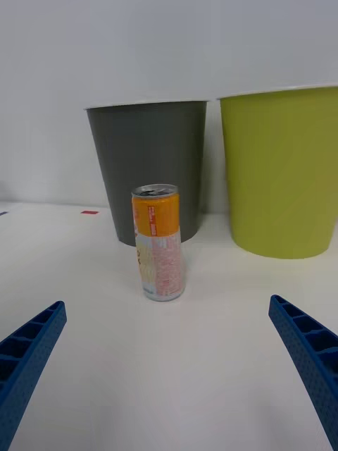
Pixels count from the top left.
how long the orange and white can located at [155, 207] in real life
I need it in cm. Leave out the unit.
13.9
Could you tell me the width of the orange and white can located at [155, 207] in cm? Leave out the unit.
5.2
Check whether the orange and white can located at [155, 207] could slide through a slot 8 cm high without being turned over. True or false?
false
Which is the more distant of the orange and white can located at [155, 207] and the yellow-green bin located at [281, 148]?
yellow-green bin
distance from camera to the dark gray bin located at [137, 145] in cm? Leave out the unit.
39.9
